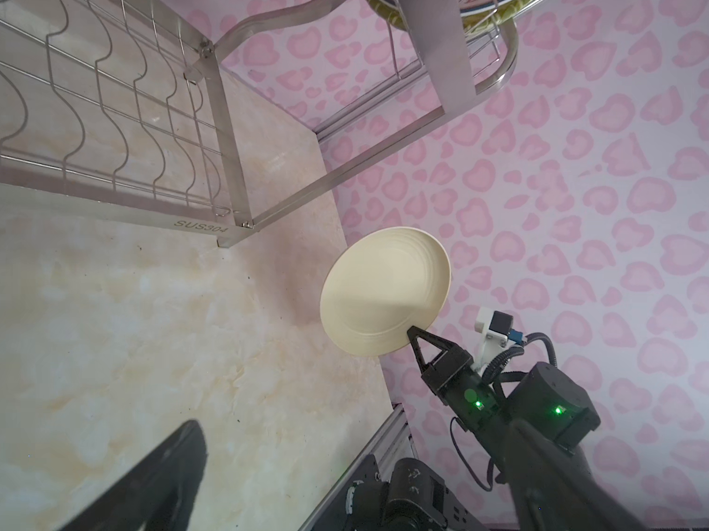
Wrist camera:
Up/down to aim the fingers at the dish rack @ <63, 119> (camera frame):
Up
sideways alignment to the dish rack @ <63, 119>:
Left 28.9 cm
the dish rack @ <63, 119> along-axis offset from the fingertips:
28.7 cm
